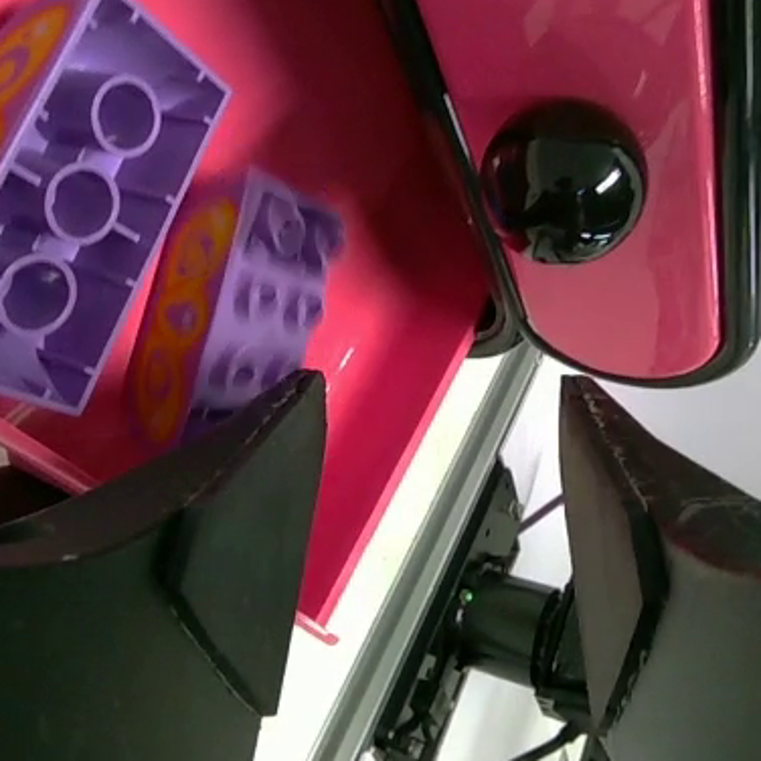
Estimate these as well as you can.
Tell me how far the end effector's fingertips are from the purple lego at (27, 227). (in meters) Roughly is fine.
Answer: 0.07m
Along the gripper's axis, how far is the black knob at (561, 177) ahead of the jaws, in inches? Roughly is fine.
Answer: 1in
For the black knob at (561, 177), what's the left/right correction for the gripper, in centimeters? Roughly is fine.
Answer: 2cm right
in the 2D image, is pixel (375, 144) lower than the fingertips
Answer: no
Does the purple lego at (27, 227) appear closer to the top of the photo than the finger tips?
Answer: yes
